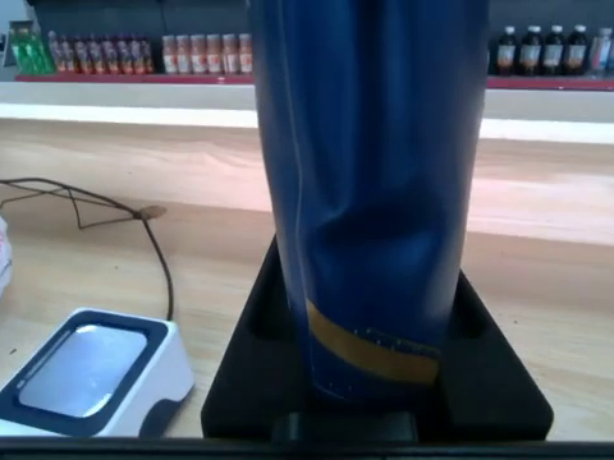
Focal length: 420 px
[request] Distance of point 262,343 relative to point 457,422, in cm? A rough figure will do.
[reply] About 4 cm.
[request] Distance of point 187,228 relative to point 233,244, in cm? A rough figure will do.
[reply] About 9 cm.
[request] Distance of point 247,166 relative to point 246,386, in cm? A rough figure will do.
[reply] About 52 cm.
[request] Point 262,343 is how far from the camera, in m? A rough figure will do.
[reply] Approximately 0.08 m.
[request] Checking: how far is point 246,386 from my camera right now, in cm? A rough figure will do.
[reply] Estimated at 7 cm.
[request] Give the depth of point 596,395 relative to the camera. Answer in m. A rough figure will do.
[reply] About 0.30 m from the camera.
